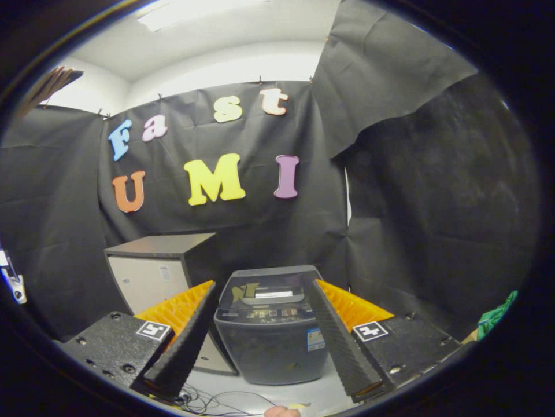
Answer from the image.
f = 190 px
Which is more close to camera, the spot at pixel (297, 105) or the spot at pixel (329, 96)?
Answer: spot at pixel (329, 96)
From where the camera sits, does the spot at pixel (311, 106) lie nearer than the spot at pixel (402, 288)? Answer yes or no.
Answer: no
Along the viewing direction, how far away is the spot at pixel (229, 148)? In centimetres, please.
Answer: 106.5
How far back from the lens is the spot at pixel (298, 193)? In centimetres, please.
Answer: 113.4
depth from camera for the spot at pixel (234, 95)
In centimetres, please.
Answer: 105.1
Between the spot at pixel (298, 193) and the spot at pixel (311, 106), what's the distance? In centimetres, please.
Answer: 71.5
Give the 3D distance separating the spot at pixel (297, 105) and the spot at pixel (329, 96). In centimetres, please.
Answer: 33.1
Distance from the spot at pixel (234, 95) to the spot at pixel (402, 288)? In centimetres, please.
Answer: 165.3
